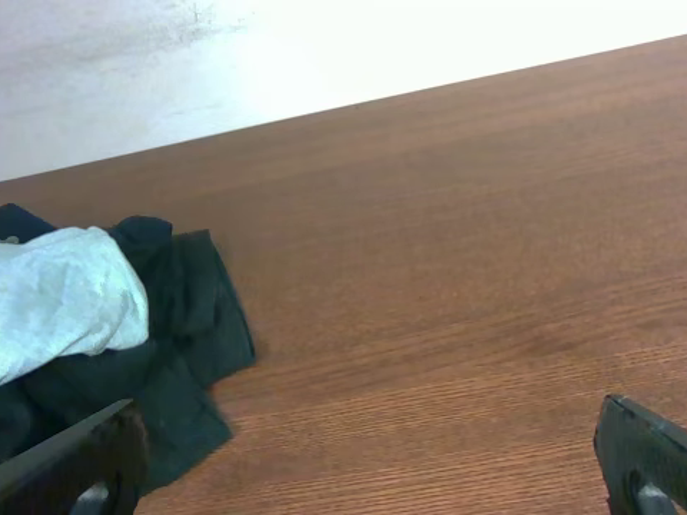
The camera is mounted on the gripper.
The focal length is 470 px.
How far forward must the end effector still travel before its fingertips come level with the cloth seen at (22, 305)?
approximately 15.3 cm
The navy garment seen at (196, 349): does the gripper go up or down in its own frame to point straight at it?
down
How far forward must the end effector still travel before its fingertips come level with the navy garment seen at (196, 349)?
approximately 18.2 cm
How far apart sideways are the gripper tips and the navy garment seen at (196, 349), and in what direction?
left by 12.0 cm
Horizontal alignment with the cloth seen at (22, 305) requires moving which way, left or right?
left
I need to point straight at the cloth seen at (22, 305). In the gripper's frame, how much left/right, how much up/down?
left by 20.2 cm, down by 6.8 cm
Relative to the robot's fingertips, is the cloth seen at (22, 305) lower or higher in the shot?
higher
